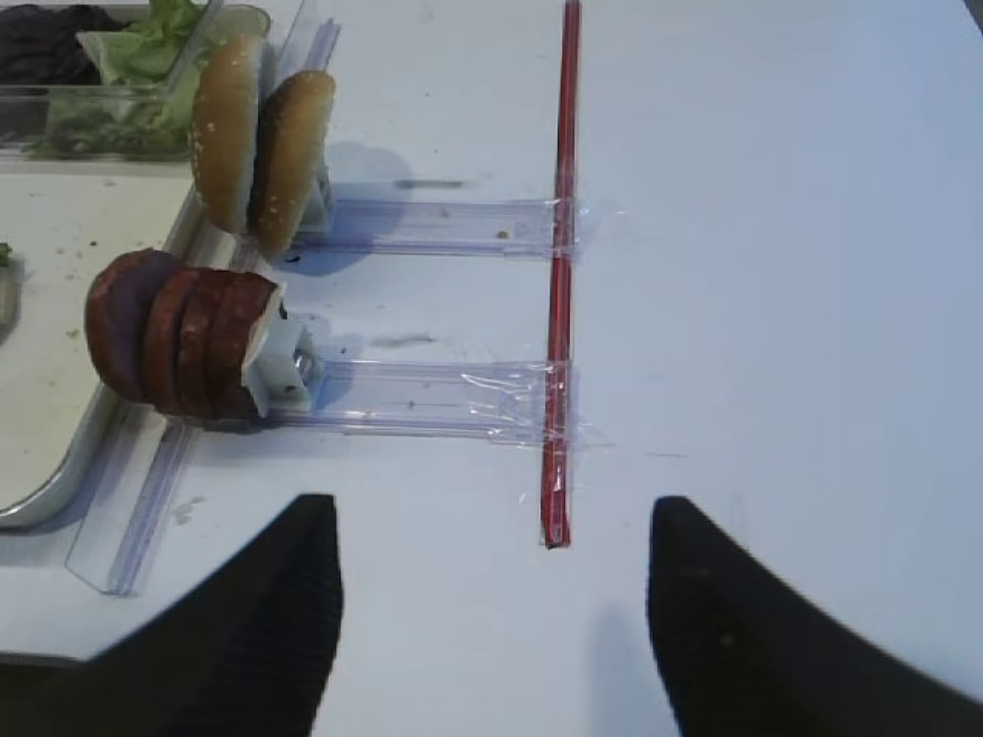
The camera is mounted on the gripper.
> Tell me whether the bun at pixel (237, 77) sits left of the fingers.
yes
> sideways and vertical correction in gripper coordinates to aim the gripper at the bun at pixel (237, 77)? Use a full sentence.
The gripper should go 10.6 centimeters to the left and 6.2 centimeters up.
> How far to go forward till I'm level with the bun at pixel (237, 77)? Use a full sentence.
In the gripper's forward direction, the gap from the tips to the bun at pixel (237, 77) measures 23.6 centimeters.
